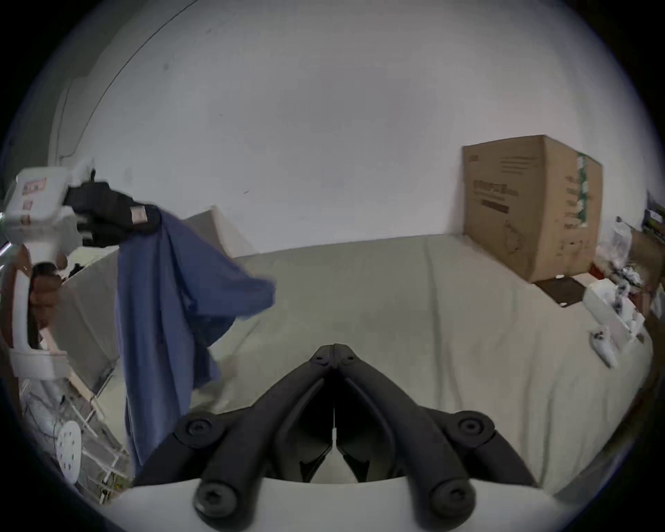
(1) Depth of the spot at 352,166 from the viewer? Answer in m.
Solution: 0.926 meters
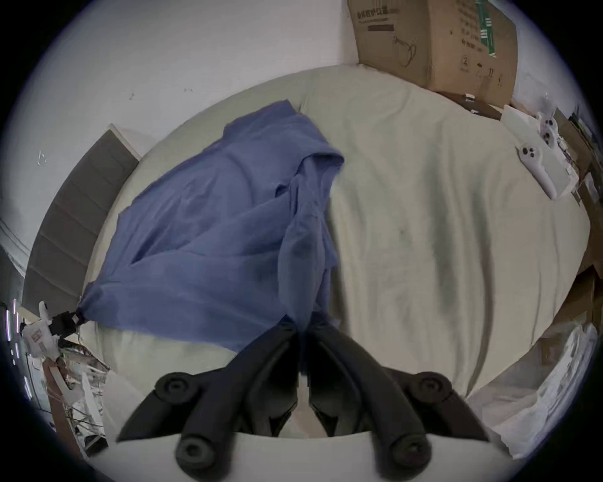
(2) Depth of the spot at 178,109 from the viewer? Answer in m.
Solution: 0.671 meters
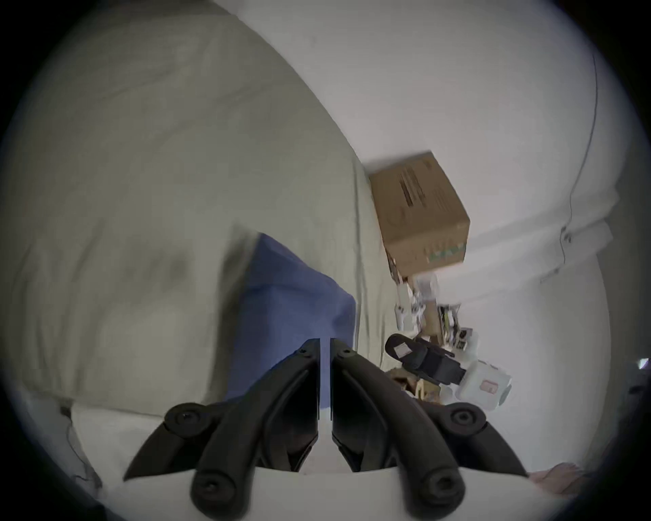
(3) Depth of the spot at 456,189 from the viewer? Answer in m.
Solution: 1.296 meters
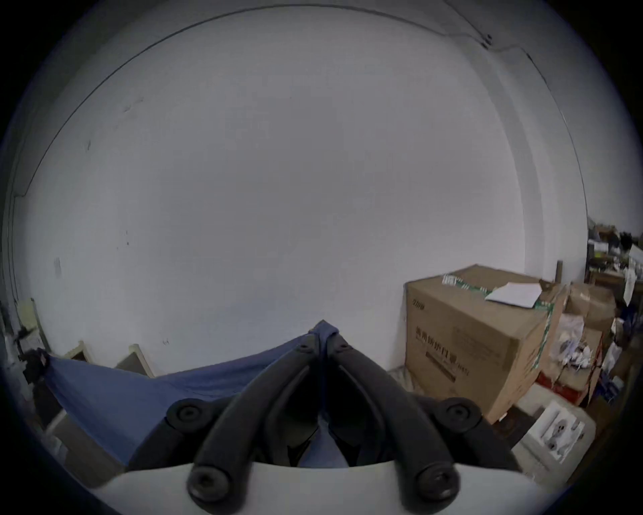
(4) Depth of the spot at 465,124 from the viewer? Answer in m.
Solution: 0.773 meters
